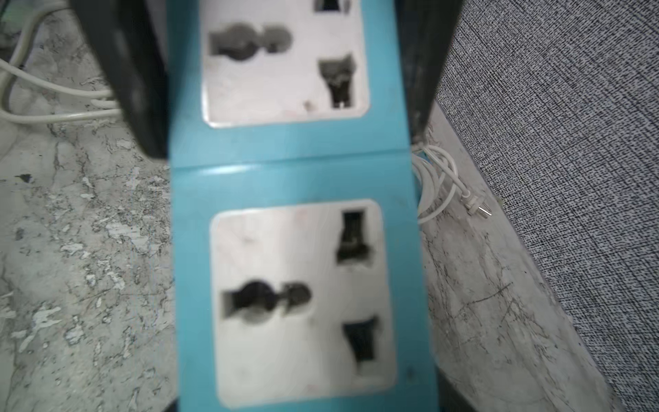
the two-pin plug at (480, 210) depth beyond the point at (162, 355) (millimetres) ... 231
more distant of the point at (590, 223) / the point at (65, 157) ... point at (590, 223)
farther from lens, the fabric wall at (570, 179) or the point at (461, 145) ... point at (461, 145)
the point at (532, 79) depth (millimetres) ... 386
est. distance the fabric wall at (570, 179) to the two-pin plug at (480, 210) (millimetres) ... 123
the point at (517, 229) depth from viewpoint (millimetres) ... 403
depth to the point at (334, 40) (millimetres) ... 58
